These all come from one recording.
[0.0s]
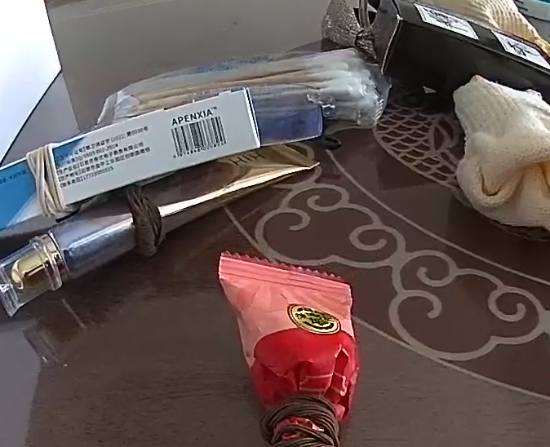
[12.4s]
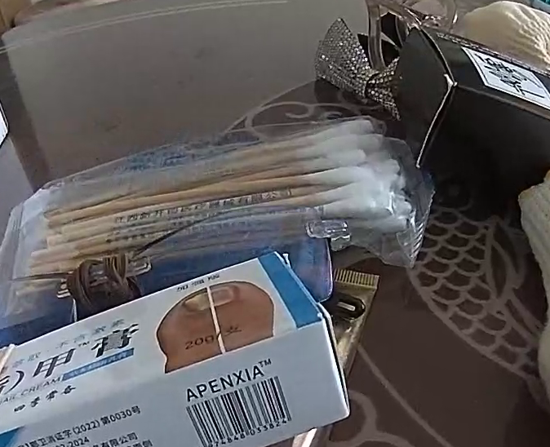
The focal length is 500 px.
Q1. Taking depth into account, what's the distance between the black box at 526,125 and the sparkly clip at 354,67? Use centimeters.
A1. 10.0 cm

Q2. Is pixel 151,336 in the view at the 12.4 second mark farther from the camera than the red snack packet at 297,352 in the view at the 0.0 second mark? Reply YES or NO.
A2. NO

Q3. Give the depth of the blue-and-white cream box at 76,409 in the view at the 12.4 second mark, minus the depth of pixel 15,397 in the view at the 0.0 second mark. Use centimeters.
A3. -6.6 cm

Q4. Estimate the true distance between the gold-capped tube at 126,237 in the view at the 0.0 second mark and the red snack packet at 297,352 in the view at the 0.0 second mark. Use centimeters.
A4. 8.5 cm

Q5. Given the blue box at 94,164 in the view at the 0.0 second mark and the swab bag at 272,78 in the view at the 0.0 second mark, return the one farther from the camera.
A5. The swab bag

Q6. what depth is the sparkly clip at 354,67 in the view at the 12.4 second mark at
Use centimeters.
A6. 22.5 cm

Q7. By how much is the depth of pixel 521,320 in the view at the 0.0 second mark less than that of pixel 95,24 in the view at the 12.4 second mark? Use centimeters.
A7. 22.9 cm

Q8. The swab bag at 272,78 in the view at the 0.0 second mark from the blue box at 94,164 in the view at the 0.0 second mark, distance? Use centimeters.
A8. 10.8 cm

